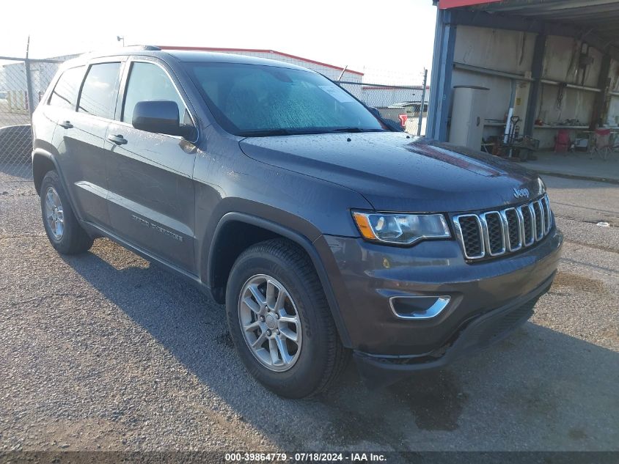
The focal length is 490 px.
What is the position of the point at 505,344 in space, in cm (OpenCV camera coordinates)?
(134, 77, 338)

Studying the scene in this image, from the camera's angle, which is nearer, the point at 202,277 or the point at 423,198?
the point at 423,198

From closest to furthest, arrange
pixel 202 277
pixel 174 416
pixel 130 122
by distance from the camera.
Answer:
pixel 174 416 < pixel 202 277 < pixel 130 122

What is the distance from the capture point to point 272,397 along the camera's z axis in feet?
9.05

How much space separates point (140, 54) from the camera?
3.68m

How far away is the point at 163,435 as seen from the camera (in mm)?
2423

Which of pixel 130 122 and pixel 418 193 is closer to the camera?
pixel 418 193

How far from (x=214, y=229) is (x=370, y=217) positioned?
103 cm

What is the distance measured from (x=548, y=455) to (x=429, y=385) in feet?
2.31

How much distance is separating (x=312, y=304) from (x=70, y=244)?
10.9 feet

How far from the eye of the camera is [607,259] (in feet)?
17.0

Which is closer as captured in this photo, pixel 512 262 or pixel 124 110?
pixel 512 262

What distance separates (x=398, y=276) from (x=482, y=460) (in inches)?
38.9

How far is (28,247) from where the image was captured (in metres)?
5.19

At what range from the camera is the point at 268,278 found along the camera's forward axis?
102 inches

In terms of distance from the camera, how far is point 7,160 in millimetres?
10589

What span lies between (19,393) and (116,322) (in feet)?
2.96

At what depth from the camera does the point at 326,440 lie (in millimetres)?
2416

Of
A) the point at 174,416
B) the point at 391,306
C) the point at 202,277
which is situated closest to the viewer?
the point at 391,306

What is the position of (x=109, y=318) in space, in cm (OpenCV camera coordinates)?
(-147, 63, 362)

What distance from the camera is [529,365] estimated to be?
3130 millimetres

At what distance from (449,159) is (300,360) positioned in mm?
1420

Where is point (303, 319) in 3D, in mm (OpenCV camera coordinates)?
(-31, 432, 2426)
